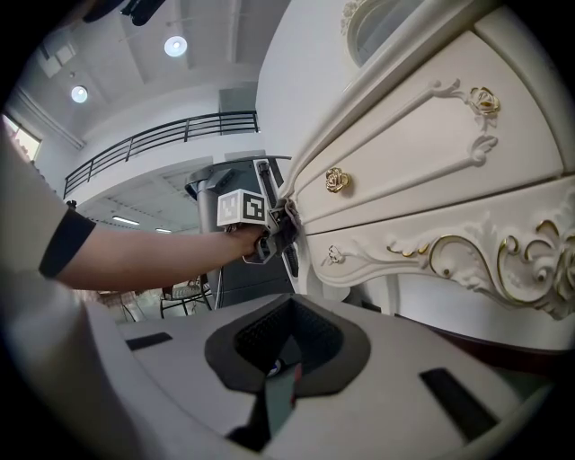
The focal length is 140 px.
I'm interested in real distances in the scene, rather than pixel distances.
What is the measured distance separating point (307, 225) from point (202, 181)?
1.753ft

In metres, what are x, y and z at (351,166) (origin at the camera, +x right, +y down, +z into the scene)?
(0.072, -0.073, 0.147)

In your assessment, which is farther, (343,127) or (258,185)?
(258,185)

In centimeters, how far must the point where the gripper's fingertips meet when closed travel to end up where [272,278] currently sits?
43.4

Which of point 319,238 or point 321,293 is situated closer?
point 319,238

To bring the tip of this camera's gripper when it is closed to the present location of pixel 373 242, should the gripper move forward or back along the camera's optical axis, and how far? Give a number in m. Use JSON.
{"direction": "forward", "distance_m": 0.031}

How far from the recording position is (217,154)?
2.062 m

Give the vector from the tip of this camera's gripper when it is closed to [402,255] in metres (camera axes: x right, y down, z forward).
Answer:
(0.113, -0.026, 0.000)

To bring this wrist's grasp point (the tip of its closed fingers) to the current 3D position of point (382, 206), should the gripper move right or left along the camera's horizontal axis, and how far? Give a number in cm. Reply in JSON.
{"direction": "right", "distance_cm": 10.0}

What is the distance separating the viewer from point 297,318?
9.4 cm

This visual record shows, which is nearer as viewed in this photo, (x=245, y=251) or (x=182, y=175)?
(x=245, y=251)

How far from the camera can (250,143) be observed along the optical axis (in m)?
2.246

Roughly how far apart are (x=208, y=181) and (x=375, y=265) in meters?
0.630

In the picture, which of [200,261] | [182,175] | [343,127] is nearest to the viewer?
[343,127]

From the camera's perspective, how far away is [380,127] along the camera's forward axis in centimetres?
10.2

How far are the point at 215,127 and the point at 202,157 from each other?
91.4 centimetres

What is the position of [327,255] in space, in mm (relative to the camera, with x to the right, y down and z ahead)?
(58, 45, 212)

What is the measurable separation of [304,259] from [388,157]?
311mm

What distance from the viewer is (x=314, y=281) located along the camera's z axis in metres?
0.374

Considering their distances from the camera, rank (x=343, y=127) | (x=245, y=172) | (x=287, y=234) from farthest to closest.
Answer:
1. (x=245, y=172)
2. (x=287, y=234)
3. (x=343, y=127)

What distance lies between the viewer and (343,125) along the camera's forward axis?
0.134 metres

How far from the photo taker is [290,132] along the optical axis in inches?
45.97

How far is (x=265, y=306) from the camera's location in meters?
0.085

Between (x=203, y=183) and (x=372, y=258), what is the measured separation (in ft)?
2.132

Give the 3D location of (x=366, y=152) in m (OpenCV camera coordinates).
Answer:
(0.081, -0.082, 0.126)

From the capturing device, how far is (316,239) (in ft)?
0.786

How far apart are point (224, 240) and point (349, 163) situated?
9.98 inches
